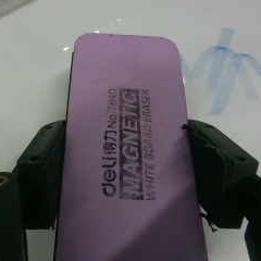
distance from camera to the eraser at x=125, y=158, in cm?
8.3 cm.
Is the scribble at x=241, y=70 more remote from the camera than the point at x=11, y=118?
Yes.
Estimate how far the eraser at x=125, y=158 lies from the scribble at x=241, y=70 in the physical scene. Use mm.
106 mm.
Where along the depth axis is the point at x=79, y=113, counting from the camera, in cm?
8.7 cm.
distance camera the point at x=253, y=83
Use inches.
5.8 in.
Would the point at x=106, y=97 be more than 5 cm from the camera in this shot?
Yes.
